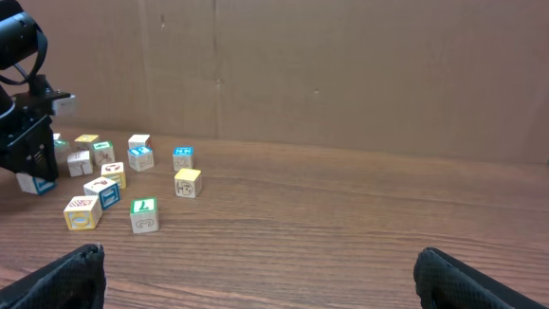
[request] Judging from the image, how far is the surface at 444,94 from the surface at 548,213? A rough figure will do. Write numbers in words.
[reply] twenty-four centimetres
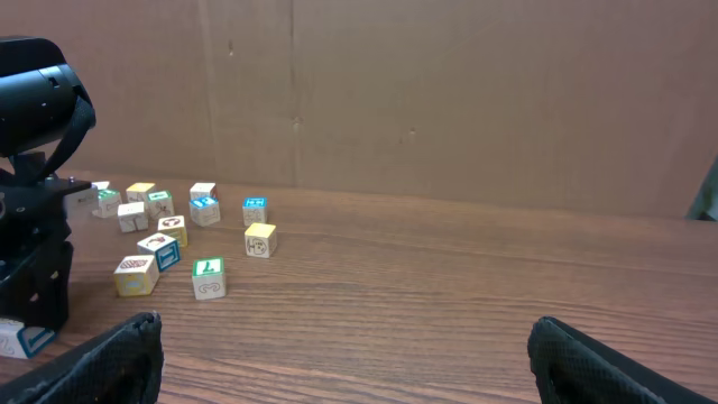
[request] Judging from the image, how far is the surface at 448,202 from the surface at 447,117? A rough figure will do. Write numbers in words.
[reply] fourteen centimetres
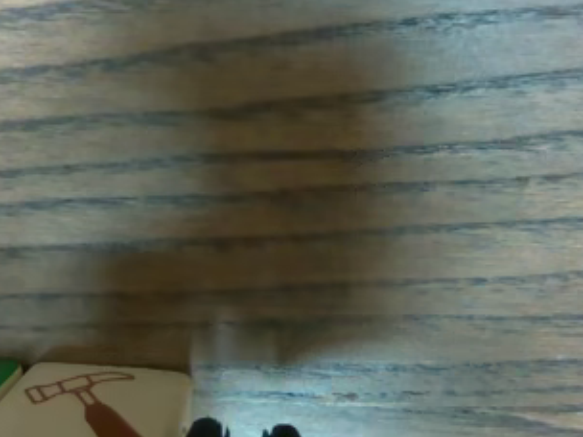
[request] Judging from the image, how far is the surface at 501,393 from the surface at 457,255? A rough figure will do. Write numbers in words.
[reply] three centimetres
